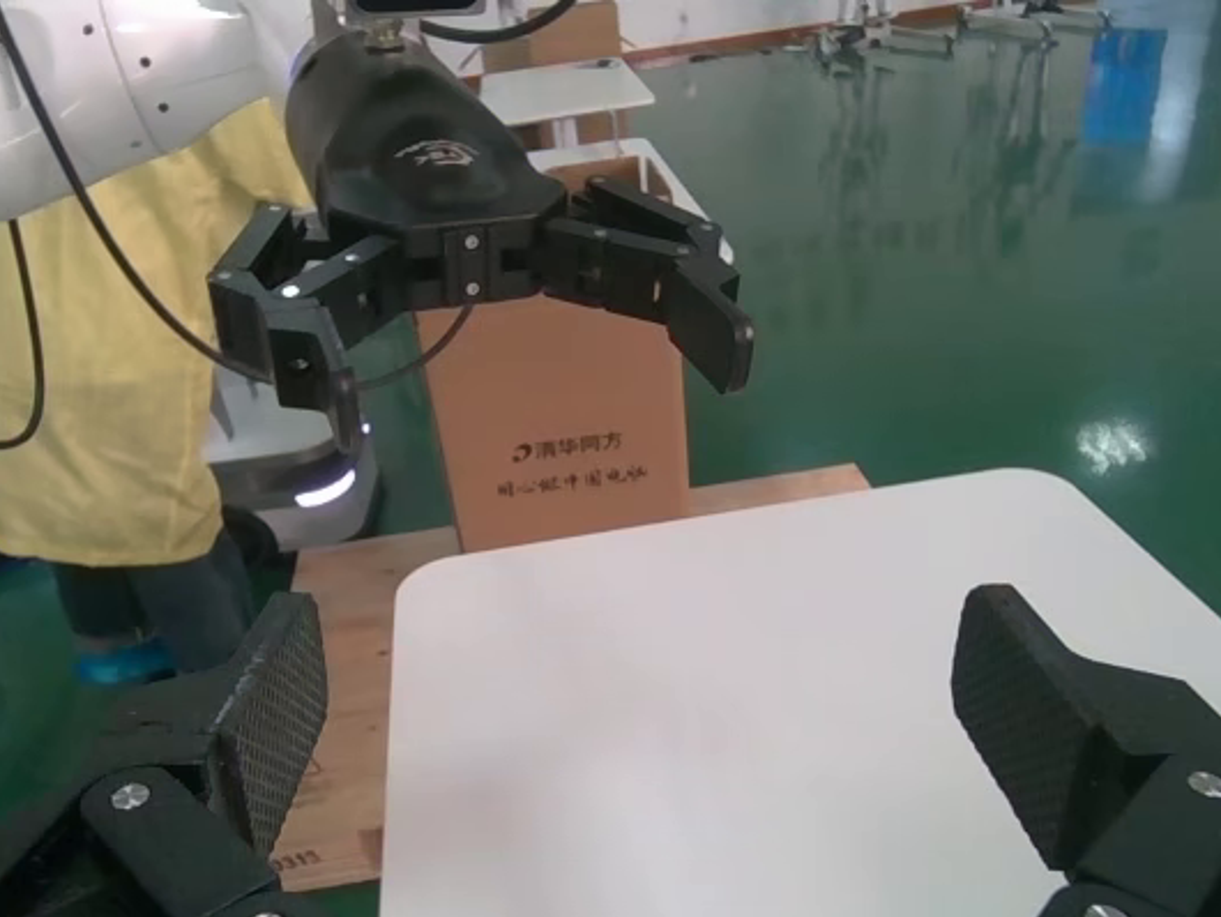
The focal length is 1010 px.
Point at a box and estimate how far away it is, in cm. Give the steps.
Pixel: (554, 381)
Edges: (439, 434), (682, 395)
Size in the image = √((682 − 439)² + (434 − 395)²) = 246 px
True size ≈ 38.3 cm
Distance = focal length × true size ÷ size in the image = 1010 × 38.3 ÷ 246 = 157.2 cm
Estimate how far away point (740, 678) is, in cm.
68.7
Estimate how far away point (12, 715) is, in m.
2.122
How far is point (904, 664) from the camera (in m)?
0.691
